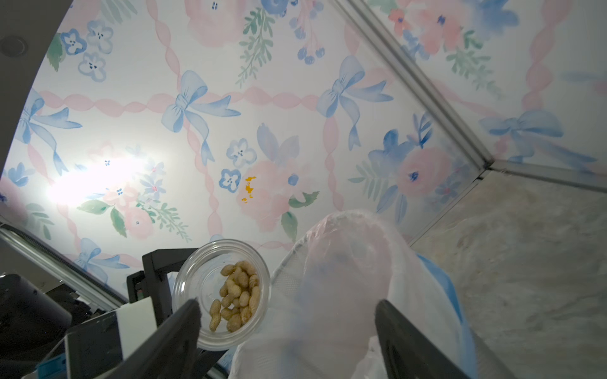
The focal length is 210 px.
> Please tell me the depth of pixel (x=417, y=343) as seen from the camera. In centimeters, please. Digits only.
6.6
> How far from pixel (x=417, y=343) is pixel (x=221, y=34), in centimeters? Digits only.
59.8
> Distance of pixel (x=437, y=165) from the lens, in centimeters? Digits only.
57.3
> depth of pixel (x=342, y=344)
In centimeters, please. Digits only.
35.8
